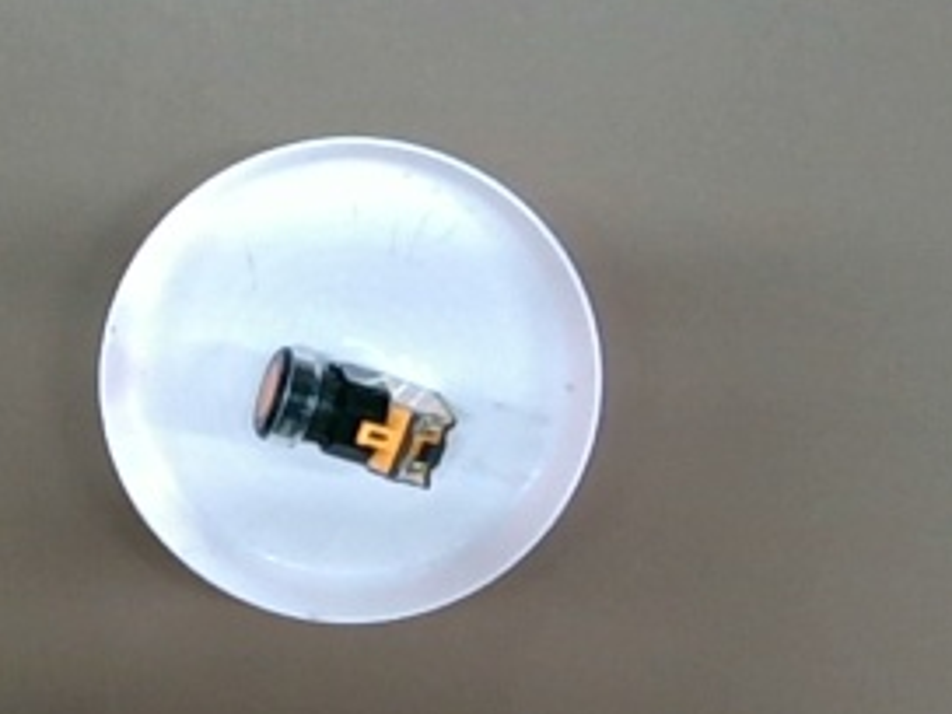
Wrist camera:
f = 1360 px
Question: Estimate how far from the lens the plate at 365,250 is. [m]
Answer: around 0.502 meters

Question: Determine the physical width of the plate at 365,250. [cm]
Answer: around 18.5 centimeters

